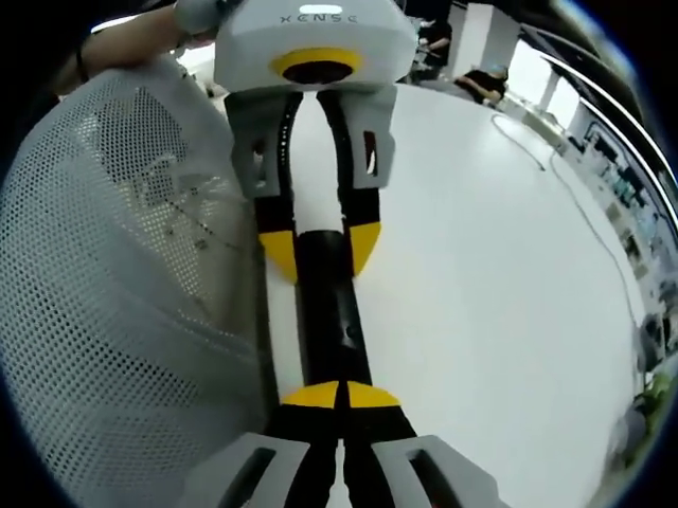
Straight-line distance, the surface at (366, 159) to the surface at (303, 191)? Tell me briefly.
Somewhere around 12.0 cm.
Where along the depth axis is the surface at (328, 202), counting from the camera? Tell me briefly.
21.5 cm from the camera.
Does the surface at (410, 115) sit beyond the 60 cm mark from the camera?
nope
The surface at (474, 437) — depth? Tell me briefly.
It's roughly 11.3 cm from the lens.
